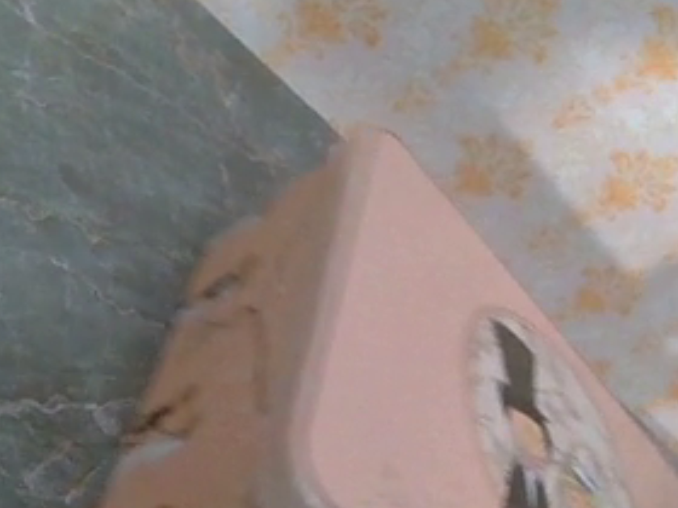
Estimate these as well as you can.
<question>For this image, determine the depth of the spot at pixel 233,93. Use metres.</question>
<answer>Somewhere near 0.457 metres.</answer>
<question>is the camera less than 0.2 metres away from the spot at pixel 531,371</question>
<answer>no</answer>
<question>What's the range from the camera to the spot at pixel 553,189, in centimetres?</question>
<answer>The depth is 60.4 centimetres.</answer>
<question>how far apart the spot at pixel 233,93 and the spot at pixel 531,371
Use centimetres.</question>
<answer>My estimate is 20.1 centimetres.</answer>
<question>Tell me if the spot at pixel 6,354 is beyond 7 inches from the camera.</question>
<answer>yes</answer>
